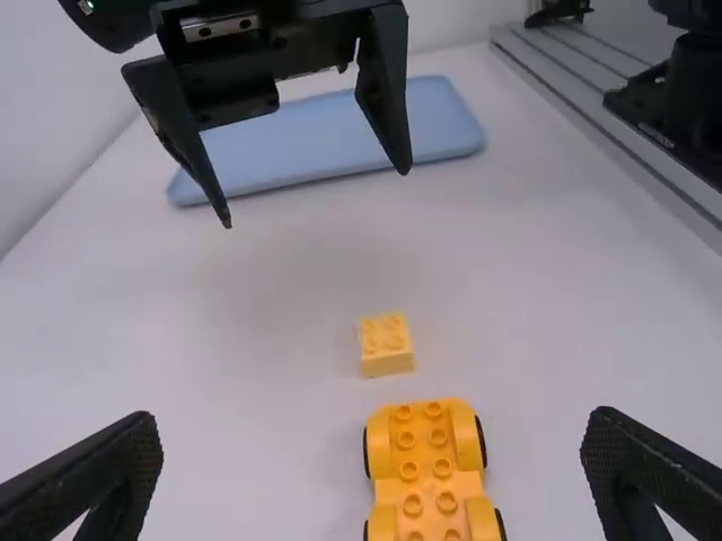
the block seen at (386, 344)/the chassis seen at (433, 473) farther from lens: the block
sensor-to-spot at pixel (577, 38) distance: 26 inches
which farther the spot at pixel (251, 72) or the spot at pixel (690, 58): the spot at pixel (690, 58)
Euclidean the spot at pixel (579, 27)–the block seen at (386, 344): 27 inches
the spot at pixel (579, 27) depth estimate: 28 inches
further back: the spot at pixel (40, 393) or the spot at pixel (354, 462): the spot at pixel (40, 393)
viewer distance to the spot at pixel (442, 180): 18 inches
